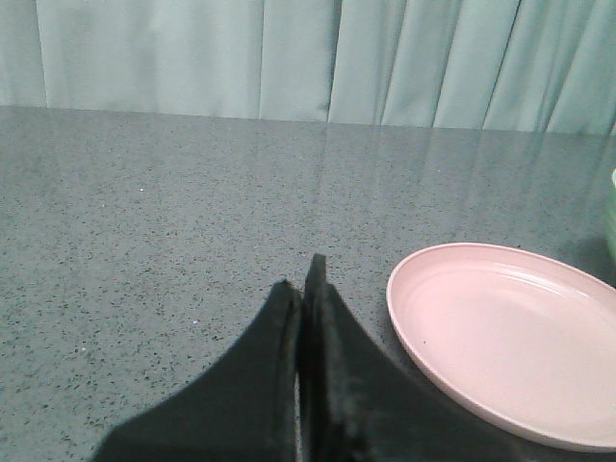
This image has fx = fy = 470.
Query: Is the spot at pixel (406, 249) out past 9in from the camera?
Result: yes
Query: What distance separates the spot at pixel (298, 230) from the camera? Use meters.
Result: 0.463m
